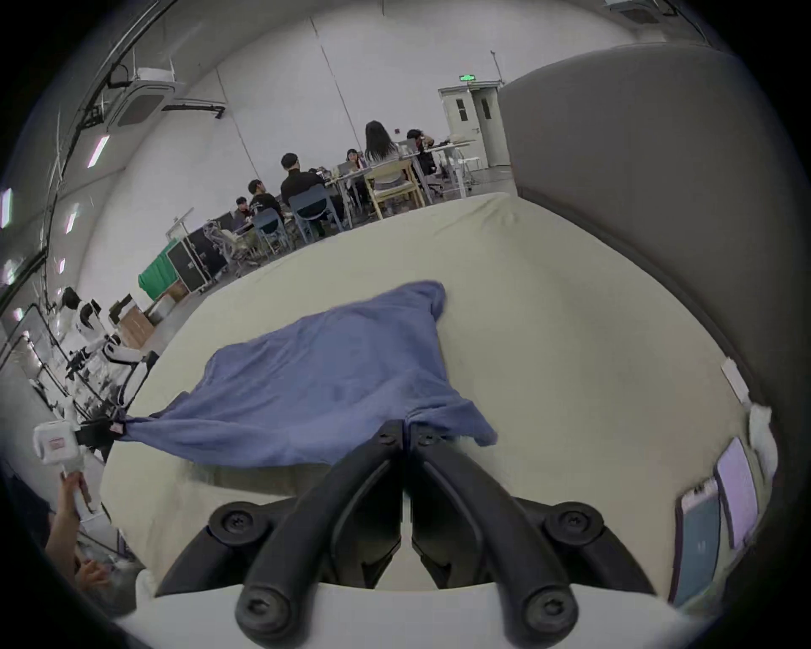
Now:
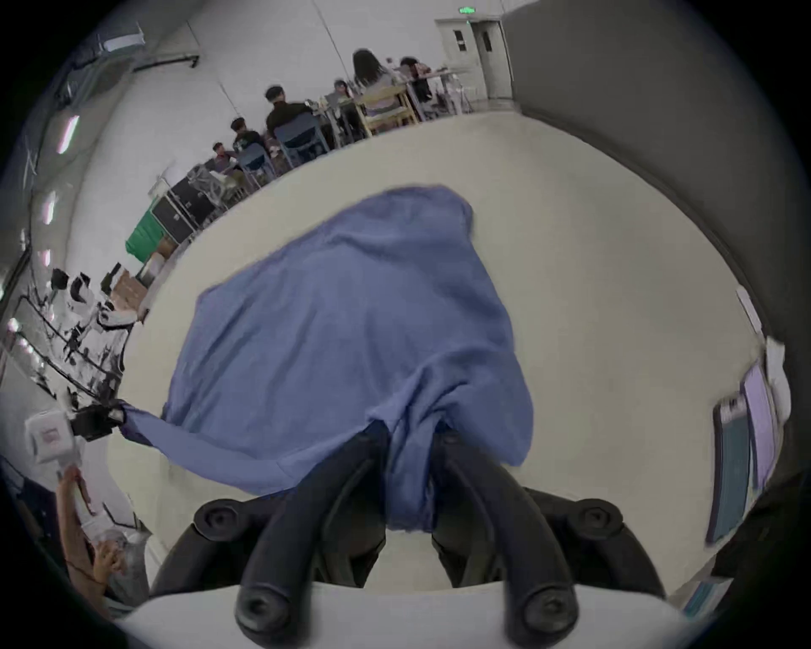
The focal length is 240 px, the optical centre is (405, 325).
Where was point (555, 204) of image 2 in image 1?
[540, 307]
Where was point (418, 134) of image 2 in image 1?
[422, 217]
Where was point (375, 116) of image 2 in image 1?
[383, 190]
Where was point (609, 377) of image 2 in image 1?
[571, 483]
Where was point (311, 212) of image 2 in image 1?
[318, 303]
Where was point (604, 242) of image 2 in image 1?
[584, 345]
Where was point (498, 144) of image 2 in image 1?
[493, 235]
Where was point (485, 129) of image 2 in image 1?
[482, 215]
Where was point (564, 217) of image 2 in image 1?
[548, 322]
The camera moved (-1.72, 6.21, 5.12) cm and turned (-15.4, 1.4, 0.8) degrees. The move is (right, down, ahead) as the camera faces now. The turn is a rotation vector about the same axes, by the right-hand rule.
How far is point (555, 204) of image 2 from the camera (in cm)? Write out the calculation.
In image 1: (540, 307)
Lens distortion: too large to triangulate
Depth by eye: about 31.2 cm
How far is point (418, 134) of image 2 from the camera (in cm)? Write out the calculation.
In image 1: (422, 217)
Lens distortion: too large to triangulate
Depth by eye: about 72.0 cm
